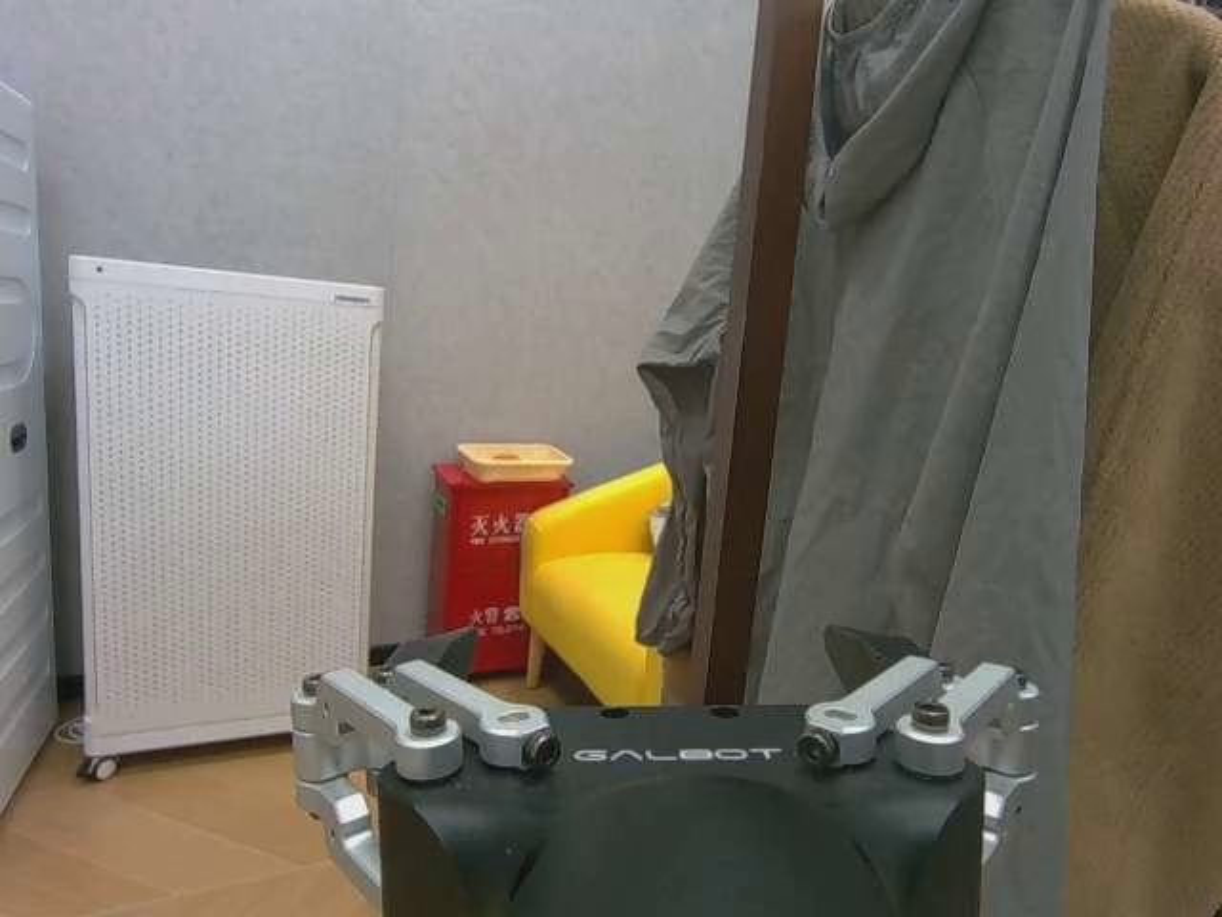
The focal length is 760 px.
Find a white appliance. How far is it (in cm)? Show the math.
Pixel: (220, 497)
Opposite edges: (225, 272), (241, 736)
Size in pixels = √((241 - 225)² + (736 - 272)²) = 464 px
Actual size ≈ 103.4 cm
Depth = focal length × actual size / size in pixels = 760 × 103.4 / 464 = 169.4 cm
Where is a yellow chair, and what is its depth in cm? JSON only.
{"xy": [594, 602], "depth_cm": 177.4}
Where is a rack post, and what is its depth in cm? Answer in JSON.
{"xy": [755, 344], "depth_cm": 70.9}
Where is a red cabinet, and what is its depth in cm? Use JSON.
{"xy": [487, 562], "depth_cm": 208.0}
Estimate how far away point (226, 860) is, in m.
1.449
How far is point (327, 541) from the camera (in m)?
1.698
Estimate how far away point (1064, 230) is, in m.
0.451
